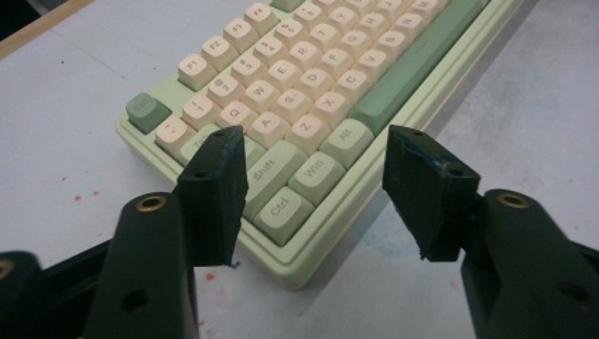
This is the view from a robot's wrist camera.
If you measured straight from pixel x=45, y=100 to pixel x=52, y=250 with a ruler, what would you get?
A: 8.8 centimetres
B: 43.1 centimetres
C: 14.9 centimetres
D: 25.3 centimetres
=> C: 14.9 centimetres
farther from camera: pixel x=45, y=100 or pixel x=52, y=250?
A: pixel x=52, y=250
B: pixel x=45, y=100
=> B: pixel x=45, y=100
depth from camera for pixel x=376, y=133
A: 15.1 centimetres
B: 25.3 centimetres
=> A: 15.1 centimetres
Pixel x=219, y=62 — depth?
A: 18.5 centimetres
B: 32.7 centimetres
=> A: 18.5 centimetres
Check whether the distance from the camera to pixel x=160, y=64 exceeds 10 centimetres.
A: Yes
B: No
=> A: Yes
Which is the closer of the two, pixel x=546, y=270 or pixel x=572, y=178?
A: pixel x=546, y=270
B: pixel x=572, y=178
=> A: pixel x=546, y=270
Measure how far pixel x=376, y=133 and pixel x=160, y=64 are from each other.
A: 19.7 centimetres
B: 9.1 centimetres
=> A: 19.7 centimetres
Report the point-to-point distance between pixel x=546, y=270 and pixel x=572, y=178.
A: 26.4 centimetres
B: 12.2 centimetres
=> B: 12.2 centimetres
